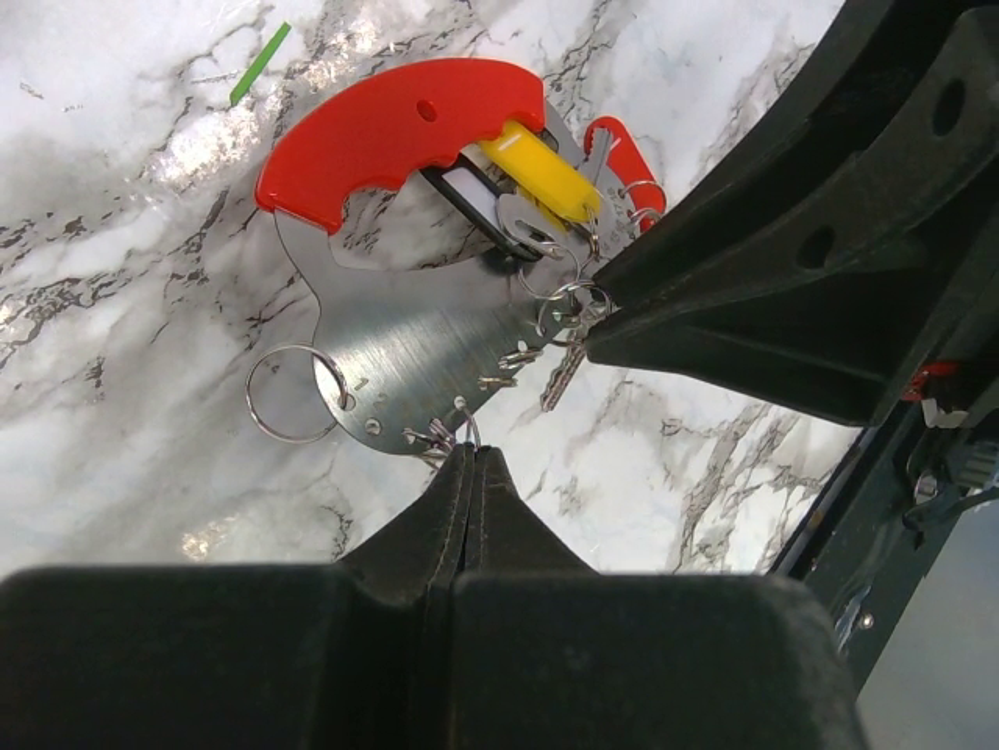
Facing the camera, which way do I nudge the yellow-tagged key at (519, 152) so it gets nearer the small green strip at (272, 46), my right or left?
A: left B: right
B
If someone pokes the left side of the small green strip at (272, 46) from the camera's perspective, does it slide farther or closer with respect to the yellow-tagged key at (519, 152)?
A: closer B: farther
A
